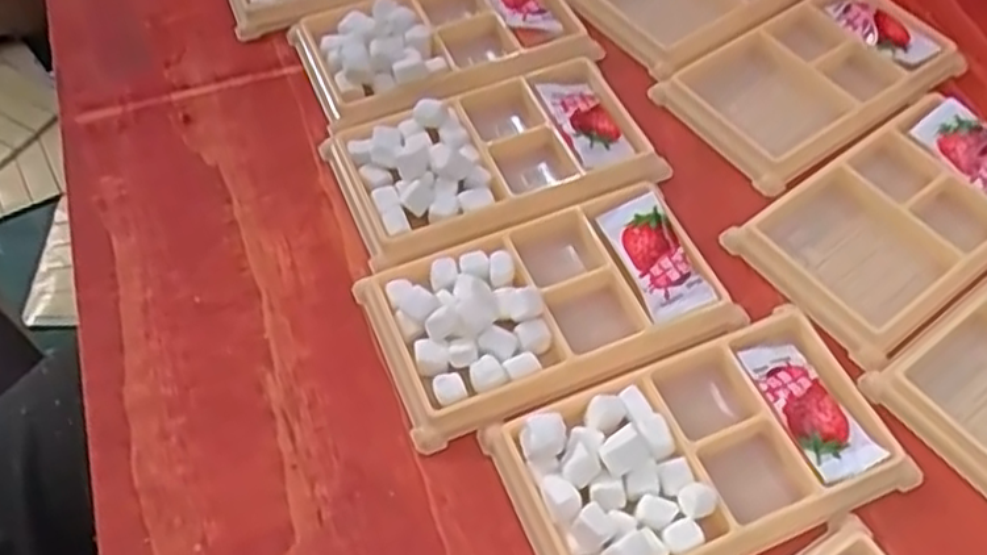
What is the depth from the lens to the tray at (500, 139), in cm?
38.5
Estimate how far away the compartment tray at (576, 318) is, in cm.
34.3
